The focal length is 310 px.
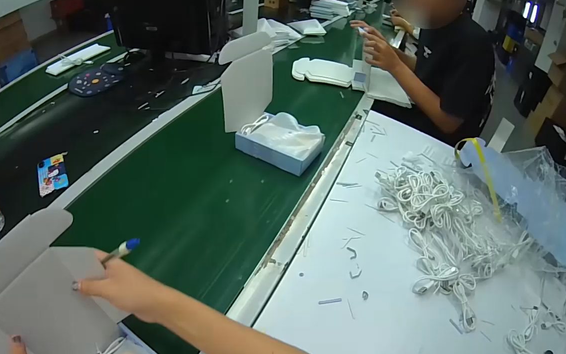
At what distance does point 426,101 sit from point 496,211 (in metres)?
0.40

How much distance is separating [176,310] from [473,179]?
76.2 centimetres

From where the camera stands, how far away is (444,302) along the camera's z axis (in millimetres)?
475

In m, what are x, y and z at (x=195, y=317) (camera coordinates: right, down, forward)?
(-0.090, 0.148, 0.293)

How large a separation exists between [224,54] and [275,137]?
0.22 meters

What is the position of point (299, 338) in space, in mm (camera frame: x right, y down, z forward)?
(29, 239, 415)

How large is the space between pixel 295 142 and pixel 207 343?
463 millimetres

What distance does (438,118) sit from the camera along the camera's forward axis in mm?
860

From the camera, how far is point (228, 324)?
0.969 feet

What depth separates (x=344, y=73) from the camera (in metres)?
1.05

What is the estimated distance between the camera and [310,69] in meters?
1.05

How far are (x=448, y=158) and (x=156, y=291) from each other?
81.1 cm

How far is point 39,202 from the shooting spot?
495 mm

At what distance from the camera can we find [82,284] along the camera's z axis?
0.27 m

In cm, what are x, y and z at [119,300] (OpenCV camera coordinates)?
(-17.1, 12.8, 27.2)

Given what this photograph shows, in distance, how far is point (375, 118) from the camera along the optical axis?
0.88 meters

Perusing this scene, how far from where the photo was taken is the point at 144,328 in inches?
17.40

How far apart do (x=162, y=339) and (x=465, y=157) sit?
0.81 meters
